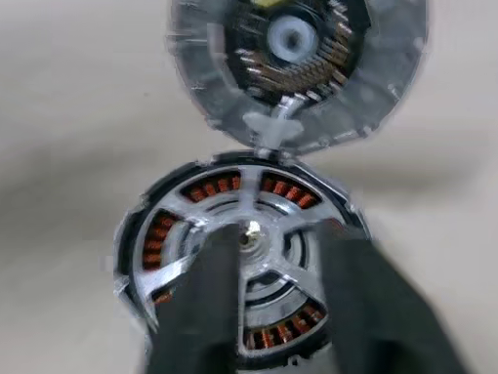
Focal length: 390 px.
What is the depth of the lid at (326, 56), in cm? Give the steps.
Real size ≈ 8.8 cm
Edge pixels: (175, 56), (421, 56)
Size in the image = 421 − 175 = 246 px
Distance = focal length × real size ÷ size in the image = 390 × 8.8 ÷ 246 = 14.0 cm
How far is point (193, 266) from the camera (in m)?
0.084
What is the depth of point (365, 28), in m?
0.132
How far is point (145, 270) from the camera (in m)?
0.125
